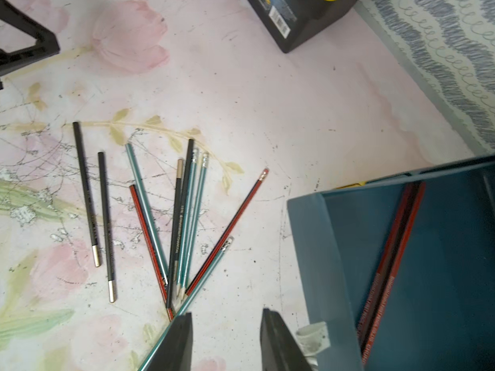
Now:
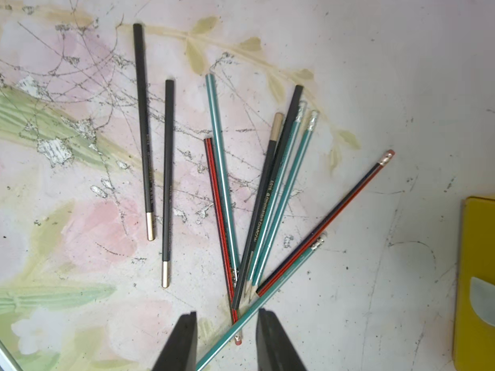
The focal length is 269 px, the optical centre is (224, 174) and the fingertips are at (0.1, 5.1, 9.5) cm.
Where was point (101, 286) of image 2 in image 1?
[63, 312]
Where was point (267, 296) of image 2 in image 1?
[195, 295]
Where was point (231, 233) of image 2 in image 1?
[158, 250]
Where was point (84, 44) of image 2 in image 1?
[40, 141]
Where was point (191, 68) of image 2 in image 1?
[115, 142]
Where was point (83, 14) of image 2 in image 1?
[39, 123]
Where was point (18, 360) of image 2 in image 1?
out of view
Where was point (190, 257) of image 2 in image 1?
[130, 275]
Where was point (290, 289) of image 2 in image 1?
[213, 287]
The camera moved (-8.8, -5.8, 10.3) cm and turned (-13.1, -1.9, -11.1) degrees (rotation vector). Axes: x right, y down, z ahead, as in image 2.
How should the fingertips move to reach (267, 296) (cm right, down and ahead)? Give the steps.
Same point in image 1: (195, 295)
Lens distortion: small
With the camera's turn undone = (195, 295) rotated by (13.1, 1.9, 11.1) degrees = (190, 221)
Shift in x = 190 − 267 = -77 px
Pixels from centre = 190 − 224 = -34 px
Depth = (focal length × move right − pixels from centre × move ahead) / shift = (269 × (-8.8) − (-34) × 10.3) / (-77) = (-2367.2 − (-350.2)) / (-77) = -2017 / (-77) = 26.2 cm
Right of the camera ≈ 4.2 cm
Down from the camera ≈ 11.0 cm
Offset = (right, down, depth) − fingertips = (4.2, 11.0, 26.2) − (0.1, 5.1, 9.5) = (4.1, 5.9, 16.7) cm
Would closing now pinch that exact spot? no
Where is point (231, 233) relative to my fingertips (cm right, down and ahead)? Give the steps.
Same point in image 1: (158, 250)
Lens distortion: small
With the camera's turn undone = (158, 250) rotated by (13.1, 1.9, 11.1) degrees = (162, 174)
Shift in x = 162 − 231 = -69 px
Pixels from centre = 162 − 224 = -62 px
Depth = (focal length × move right − pixels from centre × move ahead) / shift = (269 × (-8.8) − (-62) × 10.3) / (-69) = (-2367.2 − (-638.6)) / (-69) = -1728.6 / (-69) = 25.1 cm
Right of the camera ≈ 0.6 cm
Down from the camera ≈ 5.1 cm
Offset = (right, down, depth) − fingertips = (0.6, 5.1, 25.1) − (0.1, 5.1, 9.5) = (0.5, 0.0, 15.6) cm
Would closing now pinch that exact spot? no
